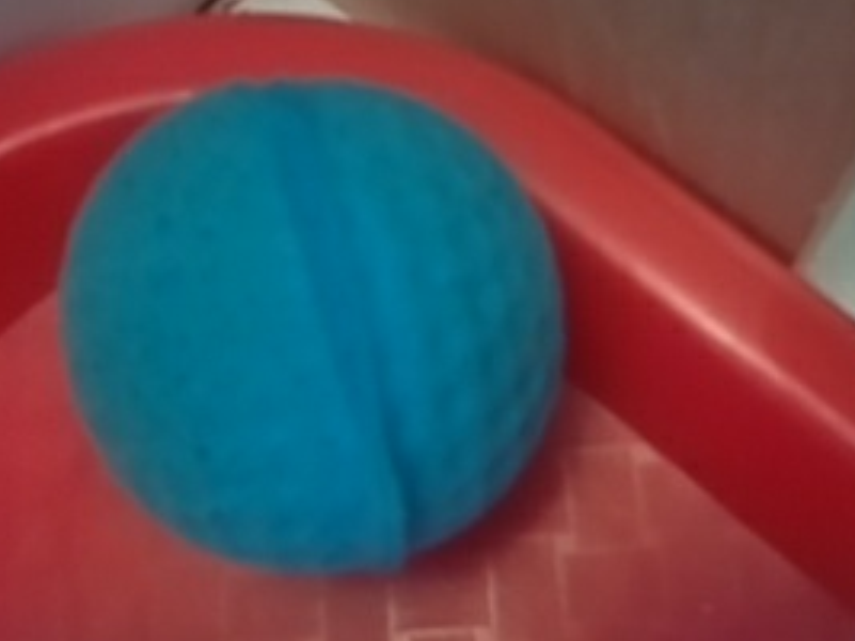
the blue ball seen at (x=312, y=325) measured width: 3.6 cm.
